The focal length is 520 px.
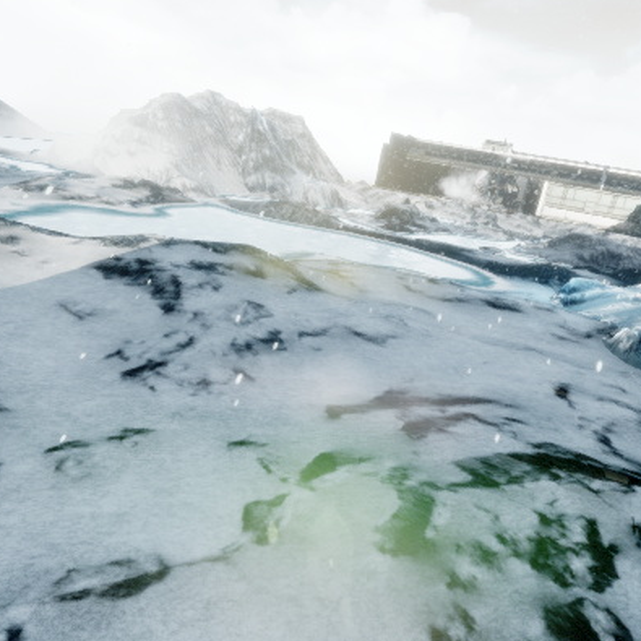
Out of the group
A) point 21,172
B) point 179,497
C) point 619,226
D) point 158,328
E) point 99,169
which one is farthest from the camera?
point 619,226

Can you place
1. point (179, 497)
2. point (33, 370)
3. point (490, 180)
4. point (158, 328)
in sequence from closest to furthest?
1. point (179, 497)
2. point (33, 370)
3. point (158, 328)
4. point (490, 180)

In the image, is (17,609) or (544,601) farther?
(544,601)

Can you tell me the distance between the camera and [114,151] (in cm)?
2952

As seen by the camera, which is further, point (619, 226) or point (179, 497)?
point (619, 226)

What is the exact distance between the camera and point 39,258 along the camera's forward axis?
35.1ft

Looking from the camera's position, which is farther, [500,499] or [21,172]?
[21,172]

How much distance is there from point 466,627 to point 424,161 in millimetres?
44322

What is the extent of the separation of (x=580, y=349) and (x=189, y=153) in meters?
26.0

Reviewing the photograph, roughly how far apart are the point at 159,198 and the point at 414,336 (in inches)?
679

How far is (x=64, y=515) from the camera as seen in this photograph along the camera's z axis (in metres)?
4.25

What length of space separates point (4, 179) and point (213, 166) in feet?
42.5

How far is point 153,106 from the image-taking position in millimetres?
30350

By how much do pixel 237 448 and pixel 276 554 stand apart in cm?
158

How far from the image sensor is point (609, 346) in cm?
1181

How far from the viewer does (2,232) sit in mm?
11218

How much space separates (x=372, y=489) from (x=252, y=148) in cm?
3343

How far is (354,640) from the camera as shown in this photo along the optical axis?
3.49 m

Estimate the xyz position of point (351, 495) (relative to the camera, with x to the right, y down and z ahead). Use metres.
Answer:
(0.30, 1.63, 4.81)

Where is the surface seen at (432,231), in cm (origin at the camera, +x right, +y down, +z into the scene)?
(641, -507, 2930)

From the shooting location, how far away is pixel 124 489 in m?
4.63

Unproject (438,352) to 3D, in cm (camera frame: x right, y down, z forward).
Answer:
(225, 61, 971)

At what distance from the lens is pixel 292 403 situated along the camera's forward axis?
6.89 m
